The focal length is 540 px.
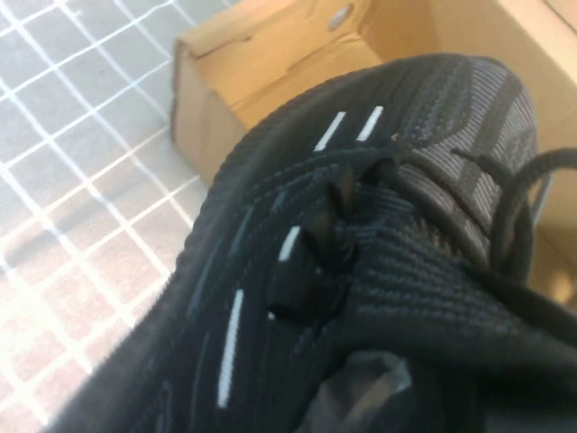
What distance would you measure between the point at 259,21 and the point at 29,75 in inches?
7.68

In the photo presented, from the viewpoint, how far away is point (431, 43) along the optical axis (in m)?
0.406

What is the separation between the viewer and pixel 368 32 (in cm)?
45.1

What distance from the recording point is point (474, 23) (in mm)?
374

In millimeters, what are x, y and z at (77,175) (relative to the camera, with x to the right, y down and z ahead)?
(-153, -35, 410)

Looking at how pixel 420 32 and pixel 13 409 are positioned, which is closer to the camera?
pixel 13 409

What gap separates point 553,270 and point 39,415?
0.385m

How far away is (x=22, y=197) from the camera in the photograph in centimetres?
39.7

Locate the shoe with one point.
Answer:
(361,262)

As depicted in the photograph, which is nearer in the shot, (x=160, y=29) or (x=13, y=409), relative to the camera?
(x=13, y=409)

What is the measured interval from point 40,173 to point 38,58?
10.1 cm

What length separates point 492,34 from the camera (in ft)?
1.217

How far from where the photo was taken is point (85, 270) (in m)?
0.389

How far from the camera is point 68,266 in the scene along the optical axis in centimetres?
38.7

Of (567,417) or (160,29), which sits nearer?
(567,417)

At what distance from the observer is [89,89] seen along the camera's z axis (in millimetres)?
436

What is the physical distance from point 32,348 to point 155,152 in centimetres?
16.8

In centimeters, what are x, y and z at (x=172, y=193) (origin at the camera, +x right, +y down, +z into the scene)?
(-8.4, -2.3, 42.2)
